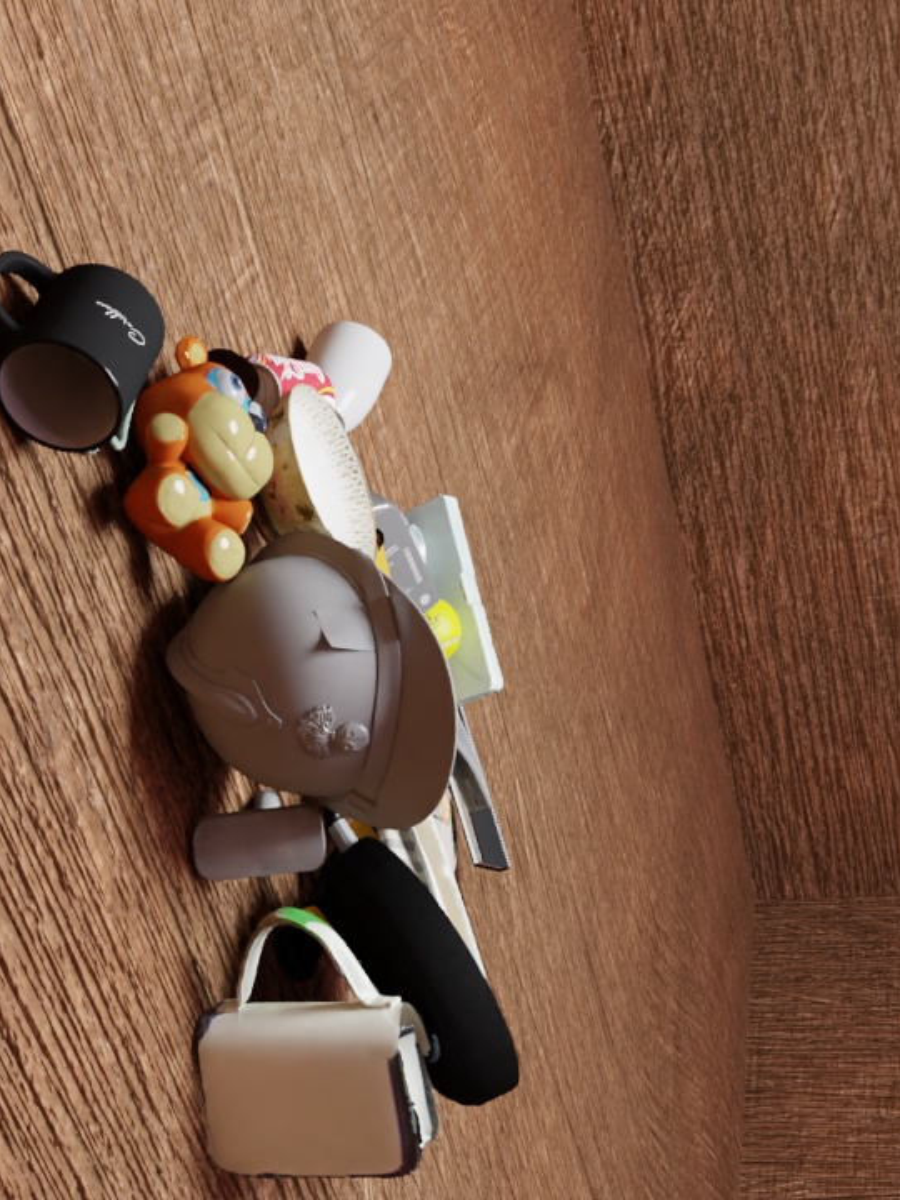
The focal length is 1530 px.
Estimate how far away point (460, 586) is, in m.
1.43
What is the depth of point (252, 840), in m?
1.07
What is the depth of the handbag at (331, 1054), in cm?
101.5
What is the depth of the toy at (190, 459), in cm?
103.2
